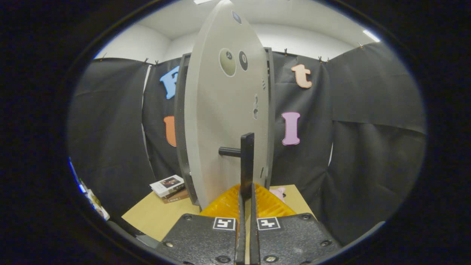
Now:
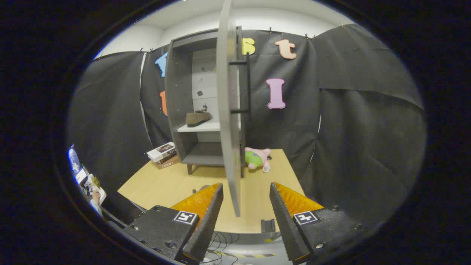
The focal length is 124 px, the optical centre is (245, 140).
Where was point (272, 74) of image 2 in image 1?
[288, 106]
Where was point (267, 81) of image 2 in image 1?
[283, 115]
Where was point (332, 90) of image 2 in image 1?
[346, 122]
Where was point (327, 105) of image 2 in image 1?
[340, 138]
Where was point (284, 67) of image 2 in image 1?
[299, 98]
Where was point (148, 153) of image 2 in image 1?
[152, 185]
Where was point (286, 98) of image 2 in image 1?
[300, 134]
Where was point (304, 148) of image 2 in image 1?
[314, 180]
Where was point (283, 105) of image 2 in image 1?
[297, 141]
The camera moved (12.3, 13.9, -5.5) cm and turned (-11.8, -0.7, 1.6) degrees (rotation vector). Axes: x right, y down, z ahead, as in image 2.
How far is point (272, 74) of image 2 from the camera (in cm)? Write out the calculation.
In image 1: (288, 106)
Lens distortion: too large to triangulate
Estimated depth ≈ 95.4 cm
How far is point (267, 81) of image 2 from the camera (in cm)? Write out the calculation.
In image 1: (283, 115)
Lens distortion: too large to triangulate
Estimated depth ≈ 97.8 cm
